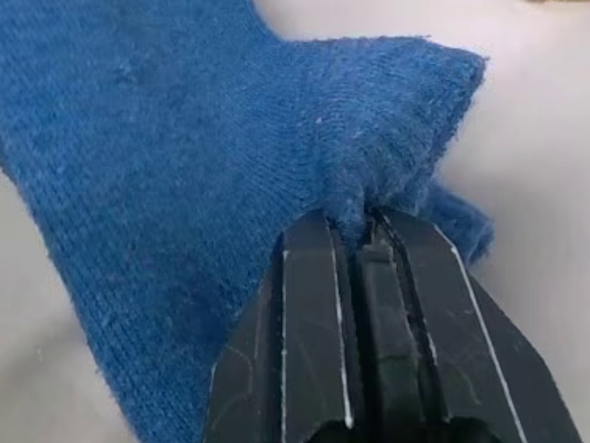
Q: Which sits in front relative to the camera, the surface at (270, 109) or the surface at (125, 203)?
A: surface at (125, 203)
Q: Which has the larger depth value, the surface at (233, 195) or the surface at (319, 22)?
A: surface at (319, 22)
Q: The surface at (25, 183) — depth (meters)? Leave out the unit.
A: 0.095
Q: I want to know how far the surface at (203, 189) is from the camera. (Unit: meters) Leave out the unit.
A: 0.110
